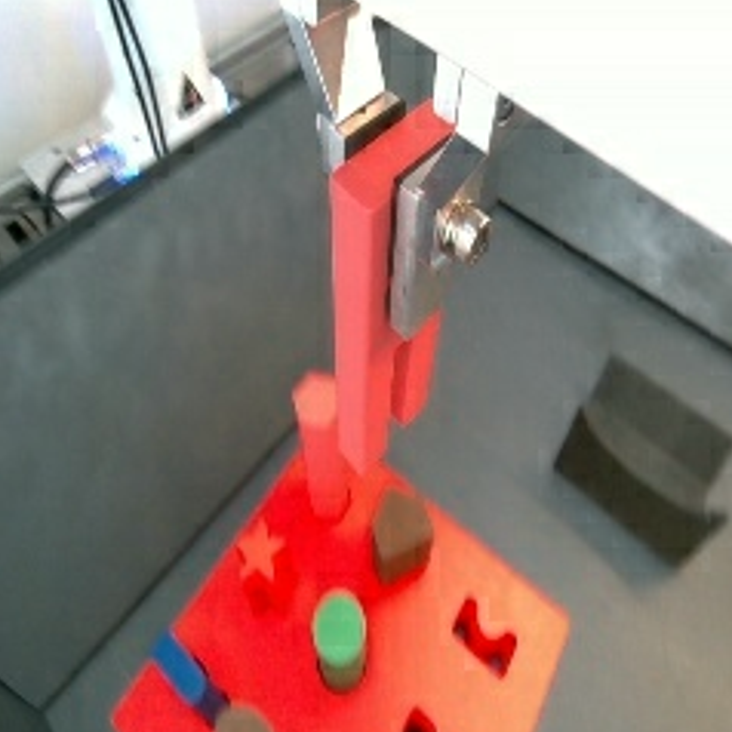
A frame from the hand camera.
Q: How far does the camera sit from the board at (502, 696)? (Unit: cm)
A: 32.4 centimetres
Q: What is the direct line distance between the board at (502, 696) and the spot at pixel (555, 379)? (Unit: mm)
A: 272 millimetres
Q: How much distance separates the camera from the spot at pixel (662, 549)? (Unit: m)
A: 0.415 metres
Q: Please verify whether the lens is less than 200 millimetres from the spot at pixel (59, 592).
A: nope
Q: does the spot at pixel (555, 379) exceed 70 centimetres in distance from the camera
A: nope
